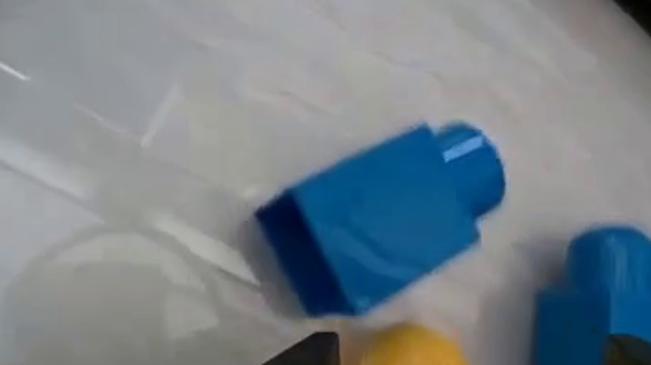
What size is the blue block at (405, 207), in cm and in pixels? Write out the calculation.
Real size ≈ 6.2 cm
Edges: (284, 272), (497, 159)
Size in the image = √((497 − 284)² + (272 − 159)²) = 241 px
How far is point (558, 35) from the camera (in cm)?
20.9
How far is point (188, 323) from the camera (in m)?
0.142
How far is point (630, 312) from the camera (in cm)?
16.4
